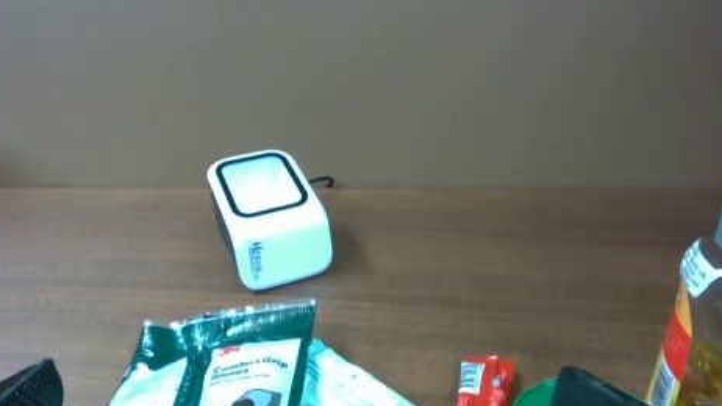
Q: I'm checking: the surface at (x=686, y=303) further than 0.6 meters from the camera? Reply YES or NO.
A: NO
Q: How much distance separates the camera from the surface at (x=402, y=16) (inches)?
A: The surface at (x=402, y=16) lies at roughly 21.7 inches from the camera.
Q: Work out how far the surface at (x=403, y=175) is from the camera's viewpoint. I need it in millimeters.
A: From where the picture was taken, the surface at (x=403, y=175) is about 634 millimeters away.
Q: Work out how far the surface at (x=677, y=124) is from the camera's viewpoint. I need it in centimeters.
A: The camera sees the surface at (x=677, y=124) at a depth of 58.2 centimeters.
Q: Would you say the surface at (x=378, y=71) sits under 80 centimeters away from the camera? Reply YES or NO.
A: YES
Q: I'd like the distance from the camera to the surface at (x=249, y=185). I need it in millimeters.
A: Along the camera's viewing axis, the surface at (x=249, y=185) is 465 millimeters out.
